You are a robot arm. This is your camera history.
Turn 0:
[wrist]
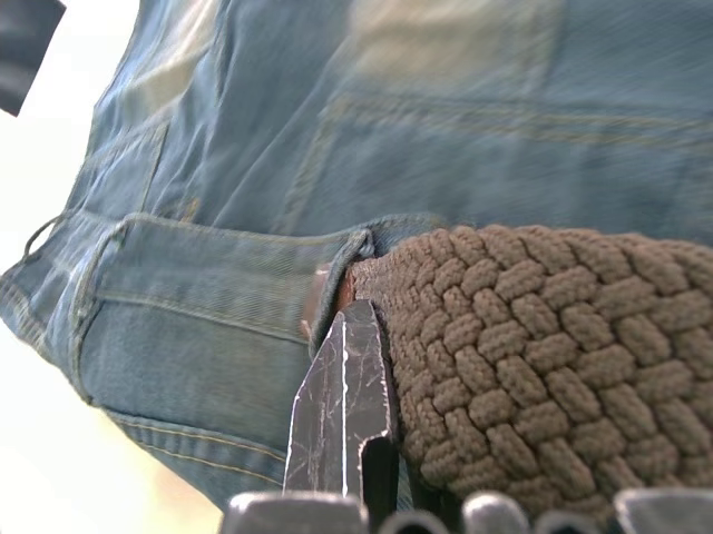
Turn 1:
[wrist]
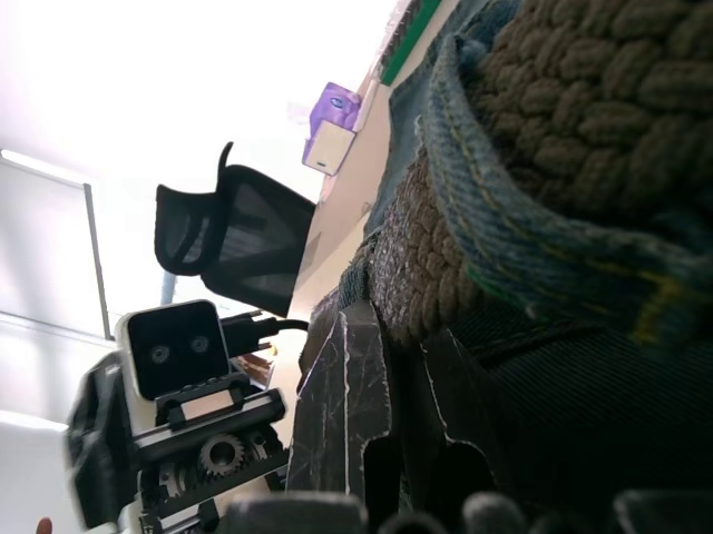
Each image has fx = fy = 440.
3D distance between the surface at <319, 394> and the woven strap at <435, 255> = 3 cm
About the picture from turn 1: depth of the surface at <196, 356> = 19 cm
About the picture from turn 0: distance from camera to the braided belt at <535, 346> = 6 cm
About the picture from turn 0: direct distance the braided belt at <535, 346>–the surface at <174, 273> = 17 cm
